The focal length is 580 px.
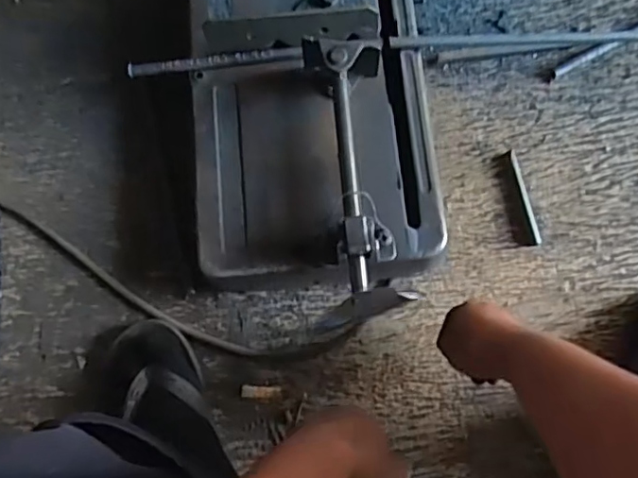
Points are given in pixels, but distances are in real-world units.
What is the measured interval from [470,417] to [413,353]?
0.085 meters

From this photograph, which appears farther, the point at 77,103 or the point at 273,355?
the point at 77,103

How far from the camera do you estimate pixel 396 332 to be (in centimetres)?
62.8

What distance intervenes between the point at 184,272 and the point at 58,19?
0.363m

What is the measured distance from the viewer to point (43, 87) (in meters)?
0.703

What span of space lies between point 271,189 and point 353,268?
0.126m

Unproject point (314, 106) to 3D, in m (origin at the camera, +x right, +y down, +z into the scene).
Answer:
(-0.005, -0.143, 0.626)

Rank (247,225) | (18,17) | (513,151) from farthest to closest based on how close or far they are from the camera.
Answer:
(18,17), (513,151), (247,225)

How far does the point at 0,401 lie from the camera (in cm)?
63.5

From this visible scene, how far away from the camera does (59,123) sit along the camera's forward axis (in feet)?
2.278

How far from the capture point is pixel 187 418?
549 millimetres

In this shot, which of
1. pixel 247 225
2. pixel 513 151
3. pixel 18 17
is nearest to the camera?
pixel 247 225

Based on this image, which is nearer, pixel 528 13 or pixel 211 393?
pixel 211 393

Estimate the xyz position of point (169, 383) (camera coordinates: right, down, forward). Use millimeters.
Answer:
(-144, 139, 575)

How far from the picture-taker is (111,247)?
0.661 metres

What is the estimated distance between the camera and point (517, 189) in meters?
0.647

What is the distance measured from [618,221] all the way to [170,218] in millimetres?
496

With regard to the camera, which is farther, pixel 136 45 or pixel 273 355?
pixel 136 45

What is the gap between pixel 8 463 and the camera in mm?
412

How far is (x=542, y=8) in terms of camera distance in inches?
27.32

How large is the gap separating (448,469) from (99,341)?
15.33 inches

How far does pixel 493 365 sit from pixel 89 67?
575 mm

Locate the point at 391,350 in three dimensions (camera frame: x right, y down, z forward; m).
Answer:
(0.078, 0.119, 0.625)
